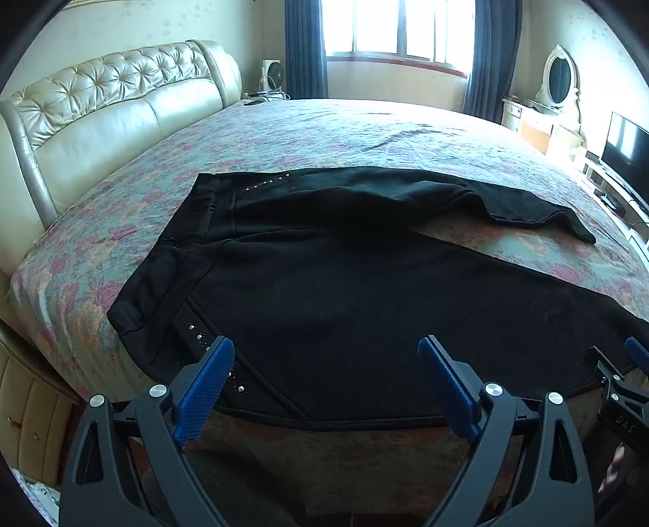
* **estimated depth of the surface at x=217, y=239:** 320 mm
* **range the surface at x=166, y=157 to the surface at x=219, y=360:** 825 mm
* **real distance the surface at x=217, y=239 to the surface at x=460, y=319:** 317 mm
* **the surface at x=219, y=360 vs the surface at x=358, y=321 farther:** the surface at x=358, y=321
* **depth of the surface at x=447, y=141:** 661 mm
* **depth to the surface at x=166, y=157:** 628 mm
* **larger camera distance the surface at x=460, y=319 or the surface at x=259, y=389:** the surface at x=460, y=319
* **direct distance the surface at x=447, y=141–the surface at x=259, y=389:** 841 mm
